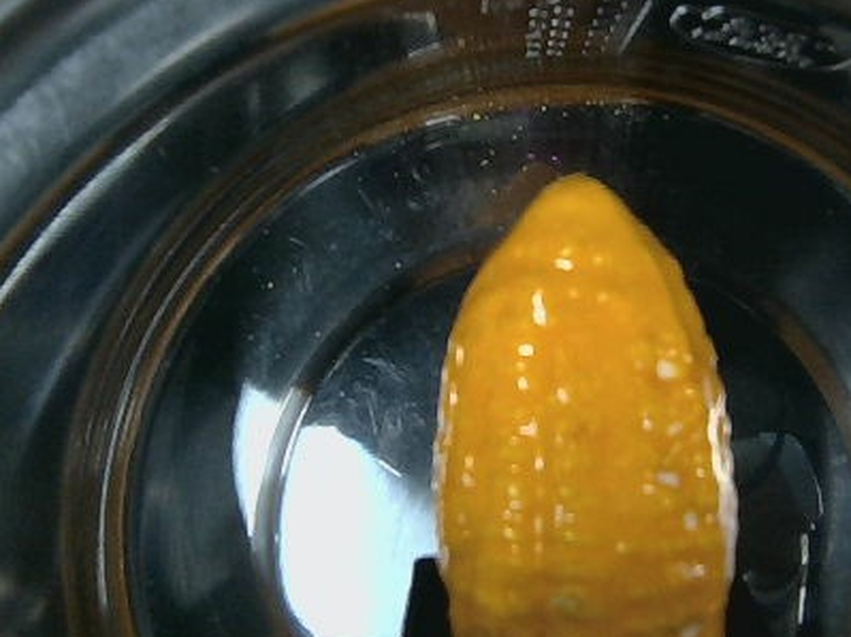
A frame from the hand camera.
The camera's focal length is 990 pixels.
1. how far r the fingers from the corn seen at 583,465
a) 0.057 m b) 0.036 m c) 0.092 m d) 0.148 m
a)
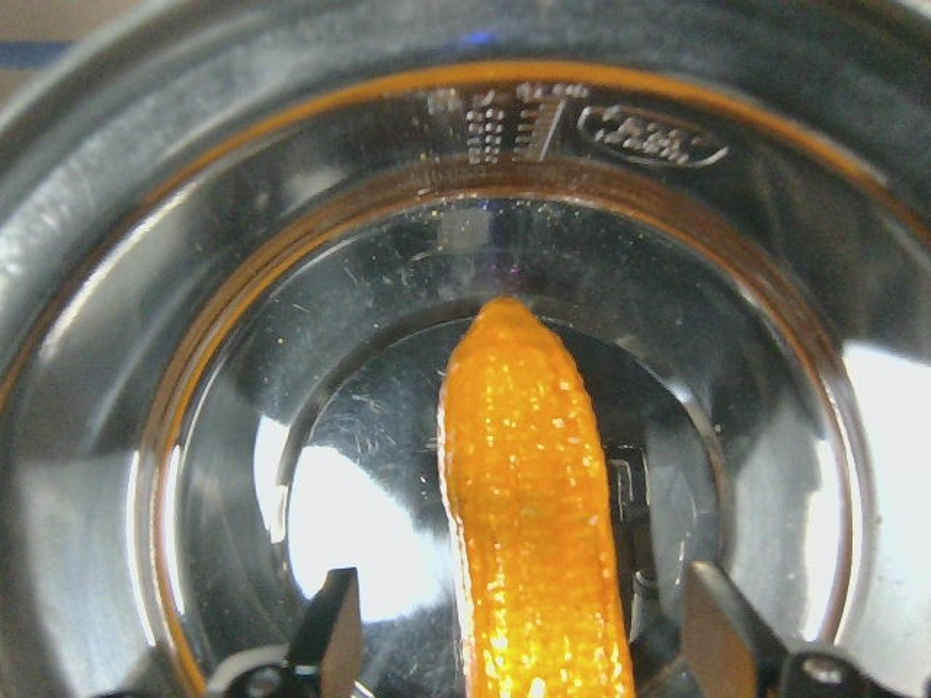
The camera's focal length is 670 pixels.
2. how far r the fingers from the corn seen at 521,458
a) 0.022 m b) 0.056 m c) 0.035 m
c)
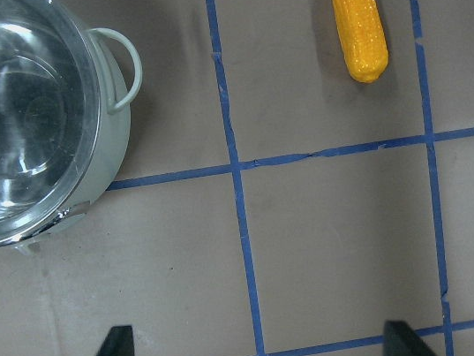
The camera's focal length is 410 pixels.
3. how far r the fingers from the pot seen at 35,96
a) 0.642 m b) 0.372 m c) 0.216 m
b)
